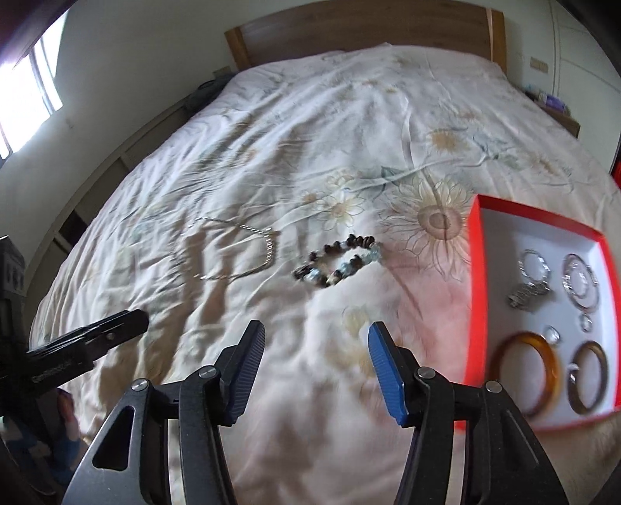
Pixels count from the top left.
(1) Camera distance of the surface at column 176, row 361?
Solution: 21.0 cm.
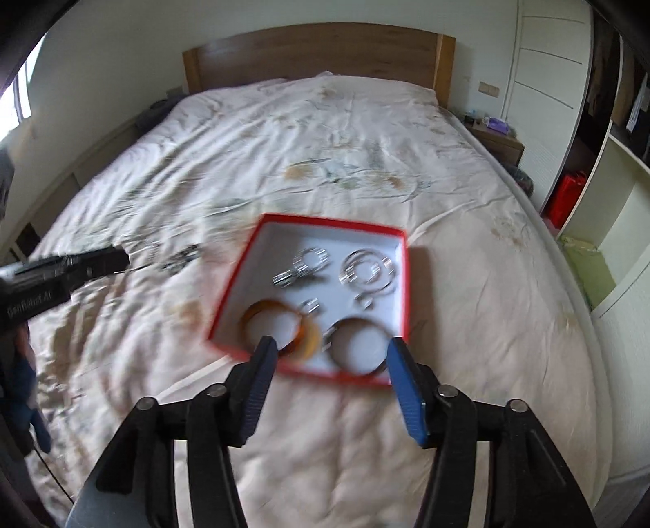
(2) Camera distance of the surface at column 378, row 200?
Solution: 43.1 cm.
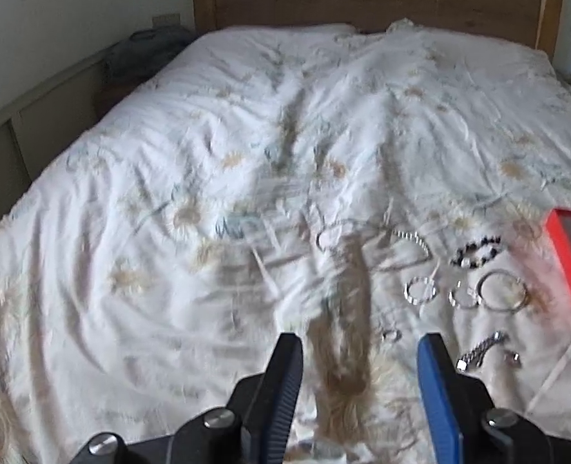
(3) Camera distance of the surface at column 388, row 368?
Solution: 39.5 cm.
